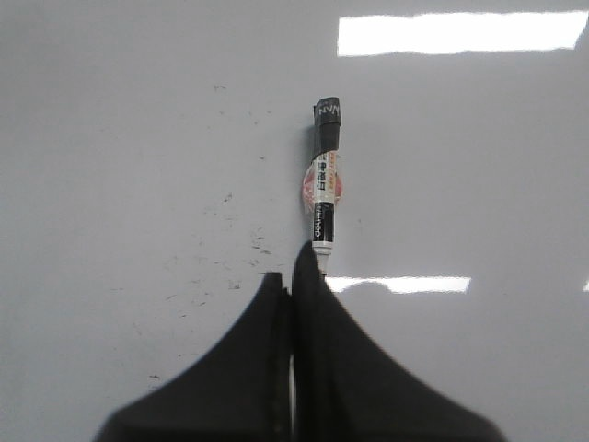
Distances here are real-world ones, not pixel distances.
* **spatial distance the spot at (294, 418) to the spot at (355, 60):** 319 millimetres
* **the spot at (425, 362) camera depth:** 317 millimetres
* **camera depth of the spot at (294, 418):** 102 millimetres
